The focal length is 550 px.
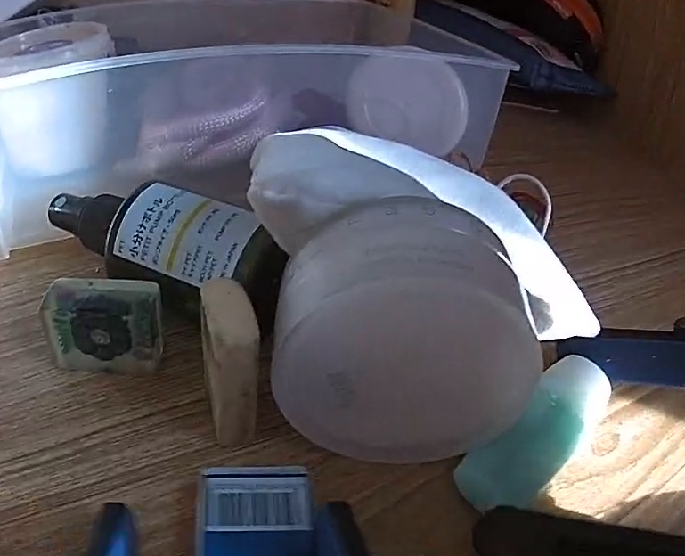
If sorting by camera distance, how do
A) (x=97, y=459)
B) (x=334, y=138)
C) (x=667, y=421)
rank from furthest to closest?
(x=667, y=421)
(x=334, y=138)
(x=97, y=459)

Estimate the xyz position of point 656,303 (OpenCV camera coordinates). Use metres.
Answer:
(0.154, 0.005, 0.237)

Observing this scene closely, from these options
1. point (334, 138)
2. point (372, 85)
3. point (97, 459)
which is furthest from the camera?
point (372, 85)

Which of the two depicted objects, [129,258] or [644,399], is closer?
[129,258]

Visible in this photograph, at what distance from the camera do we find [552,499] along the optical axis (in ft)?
0.463

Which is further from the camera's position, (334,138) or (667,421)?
(667,421)

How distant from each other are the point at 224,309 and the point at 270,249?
0.028 m

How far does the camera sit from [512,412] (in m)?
0.129

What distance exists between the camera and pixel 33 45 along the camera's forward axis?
0.222 metres

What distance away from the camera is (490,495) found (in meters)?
0.130

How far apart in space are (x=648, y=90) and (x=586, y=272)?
0.289 metres

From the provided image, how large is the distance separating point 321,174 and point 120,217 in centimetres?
6.7

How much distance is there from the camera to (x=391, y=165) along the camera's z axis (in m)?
0.142

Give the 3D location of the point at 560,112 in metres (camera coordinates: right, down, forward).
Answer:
(0.206, -0.158, 0.468)

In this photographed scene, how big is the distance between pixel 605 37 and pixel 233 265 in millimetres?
465

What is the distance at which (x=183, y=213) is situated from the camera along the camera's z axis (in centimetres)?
15.5

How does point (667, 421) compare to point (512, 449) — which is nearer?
point (512, 449)

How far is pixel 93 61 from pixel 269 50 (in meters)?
0.064

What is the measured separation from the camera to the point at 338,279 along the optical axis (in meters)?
0.113

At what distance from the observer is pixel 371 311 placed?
4.43 inches

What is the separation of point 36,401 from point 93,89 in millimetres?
108

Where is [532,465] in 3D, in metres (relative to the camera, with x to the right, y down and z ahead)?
(0.052, 0.046, 0.132)

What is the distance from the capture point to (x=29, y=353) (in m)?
0.153
